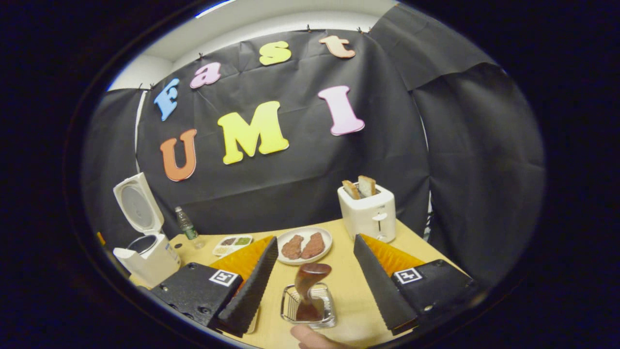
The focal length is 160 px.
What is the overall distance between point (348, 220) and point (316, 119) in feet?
1.73

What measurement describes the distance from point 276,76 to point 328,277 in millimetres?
999

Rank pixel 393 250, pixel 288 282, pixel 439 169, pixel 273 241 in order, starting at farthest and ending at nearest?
pixel 439 169 > pixel 288 282 > pixel 273 241 > pixel 393 250

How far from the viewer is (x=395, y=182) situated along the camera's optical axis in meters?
0.71

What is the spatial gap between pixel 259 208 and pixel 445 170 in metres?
0.97

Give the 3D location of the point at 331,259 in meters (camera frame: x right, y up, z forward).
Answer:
(0.050, -0.257, 0.370)

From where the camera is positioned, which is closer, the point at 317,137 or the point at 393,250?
the point at 393,250

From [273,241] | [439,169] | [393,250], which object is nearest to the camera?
[393,250]

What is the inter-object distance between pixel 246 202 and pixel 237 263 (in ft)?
2.27

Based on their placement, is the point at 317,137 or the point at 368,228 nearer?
the point at 368,228

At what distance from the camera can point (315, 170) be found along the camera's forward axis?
0.70 metres

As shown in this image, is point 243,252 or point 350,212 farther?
point 350,212

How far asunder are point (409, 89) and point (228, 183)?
45.55 inches

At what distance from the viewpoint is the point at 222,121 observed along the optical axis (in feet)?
2.22

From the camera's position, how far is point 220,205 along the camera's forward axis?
708mm

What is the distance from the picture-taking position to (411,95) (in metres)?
0.63

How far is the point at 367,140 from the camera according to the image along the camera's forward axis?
2.252 feet

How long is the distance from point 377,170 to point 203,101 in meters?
1.08

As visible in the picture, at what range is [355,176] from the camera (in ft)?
2.32

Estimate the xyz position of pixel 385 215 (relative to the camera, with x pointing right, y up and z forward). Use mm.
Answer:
(176, -104, 334)

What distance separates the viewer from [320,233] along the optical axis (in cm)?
50.9

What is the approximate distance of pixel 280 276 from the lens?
12.81 inches

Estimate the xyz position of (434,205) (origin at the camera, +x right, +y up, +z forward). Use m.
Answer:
(0.709, -0.186, 0.680)
